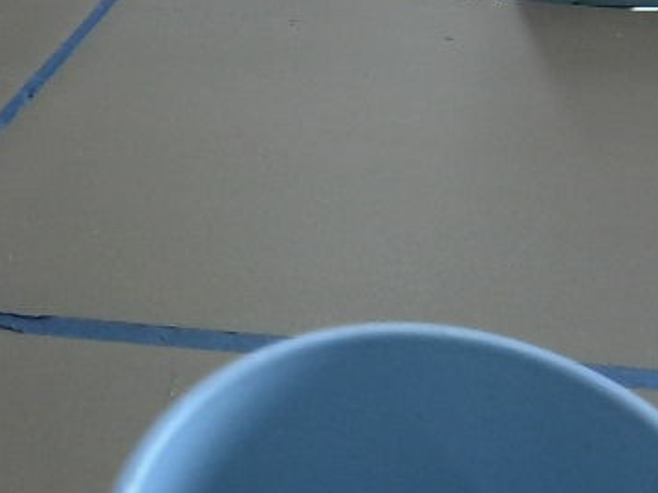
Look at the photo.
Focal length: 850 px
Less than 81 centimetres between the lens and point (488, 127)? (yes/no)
yes

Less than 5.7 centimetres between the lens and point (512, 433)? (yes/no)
no

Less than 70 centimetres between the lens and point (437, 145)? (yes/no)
yes

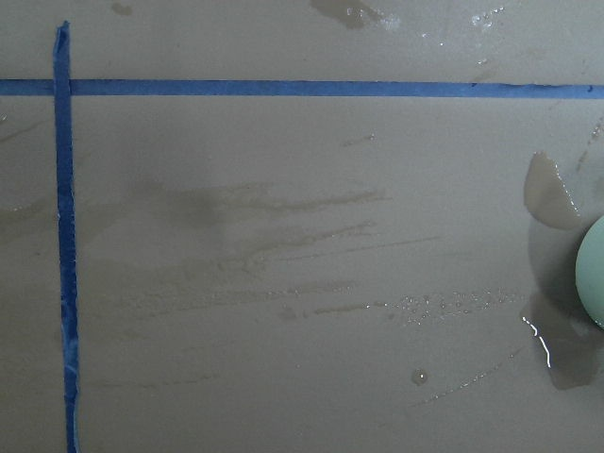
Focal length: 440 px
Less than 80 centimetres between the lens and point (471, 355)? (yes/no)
yes

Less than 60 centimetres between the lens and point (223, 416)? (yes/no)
yes

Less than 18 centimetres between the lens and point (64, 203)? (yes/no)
no

